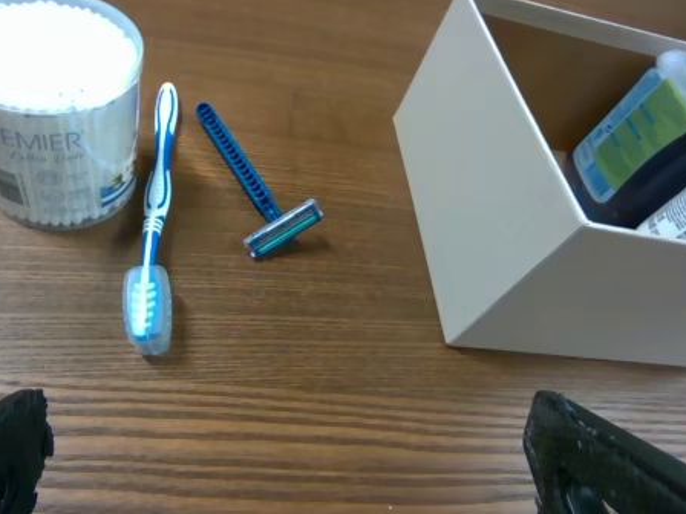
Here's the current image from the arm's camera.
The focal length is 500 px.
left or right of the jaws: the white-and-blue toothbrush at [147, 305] Left.
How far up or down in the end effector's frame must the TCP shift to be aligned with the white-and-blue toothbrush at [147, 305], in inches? Down 1.7 inches.
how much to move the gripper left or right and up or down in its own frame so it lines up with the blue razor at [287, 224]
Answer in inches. Left 0.1 inches / down 1.4 inches.
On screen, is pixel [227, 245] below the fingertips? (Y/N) N.
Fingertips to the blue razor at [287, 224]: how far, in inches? 6.8 inches.
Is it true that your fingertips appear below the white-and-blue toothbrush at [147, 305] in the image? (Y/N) Y.
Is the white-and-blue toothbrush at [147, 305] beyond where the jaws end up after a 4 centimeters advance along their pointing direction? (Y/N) Y.
